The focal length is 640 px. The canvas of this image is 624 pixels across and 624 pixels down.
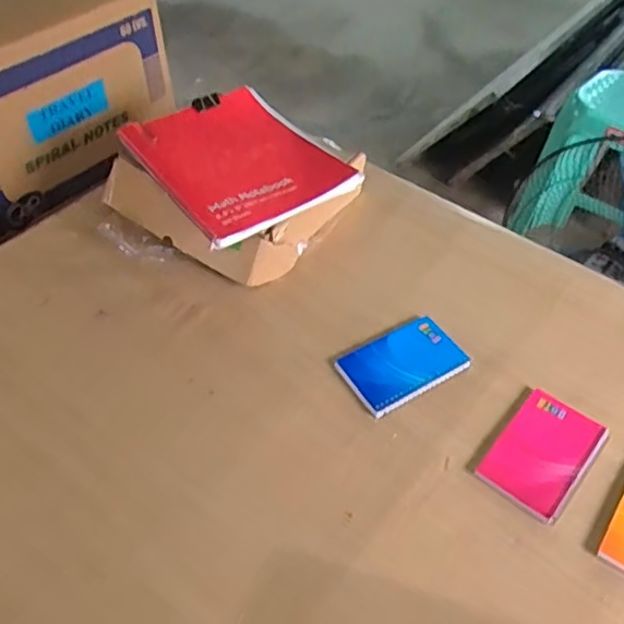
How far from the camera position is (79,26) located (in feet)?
3.31

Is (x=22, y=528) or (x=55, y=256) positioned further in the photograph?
(x=55, y=256)

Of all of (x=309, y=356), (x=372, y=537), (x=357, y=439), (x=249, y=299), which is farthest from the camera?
(x=249, y=299)

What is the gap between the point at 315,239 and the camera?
2.920 ft

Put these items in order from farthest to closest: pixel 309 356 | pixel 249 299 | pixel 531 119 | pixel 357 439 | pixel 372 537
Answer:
pixel 531 119 > pixel 249 299 > pixel 309 356 > pixel 357 439 > pixel 372 537

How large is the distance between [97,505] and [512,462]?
0.41 m

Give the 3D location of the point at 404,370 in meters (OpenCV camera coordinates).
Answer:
(0.105, 0.067, 0.733)

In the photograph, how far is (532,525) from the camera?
61.1 cm

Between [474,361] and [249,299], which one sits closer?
[474,361]

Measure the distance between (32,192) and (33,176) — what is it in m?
0.03

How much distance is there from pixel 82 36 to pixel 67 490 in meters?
0.73

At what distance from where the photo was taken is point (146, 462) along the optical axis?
2.141ft

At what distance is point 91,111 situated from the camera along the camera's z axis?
1.11m

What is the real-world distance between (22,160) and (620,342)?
92.9 centimetres

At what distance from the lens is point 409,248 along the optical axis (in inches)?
34.89

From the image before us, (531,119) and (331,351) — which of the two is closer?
(331,351)

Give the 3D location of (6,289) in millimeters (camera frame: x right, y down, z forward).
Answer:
(-394, -29, 826)

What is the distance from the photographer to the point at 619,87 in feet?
6.00

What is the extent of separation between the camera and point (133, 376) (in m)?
0.73

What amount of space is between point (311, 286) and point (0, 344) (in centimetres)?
37.8

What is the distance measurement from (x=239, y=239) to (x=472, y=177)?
2043mm

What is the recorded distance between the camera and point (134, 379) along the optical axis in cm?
72.4

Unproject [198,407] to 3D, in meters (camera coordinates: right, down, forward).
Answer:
(-0.124, 0.104, 0.699)
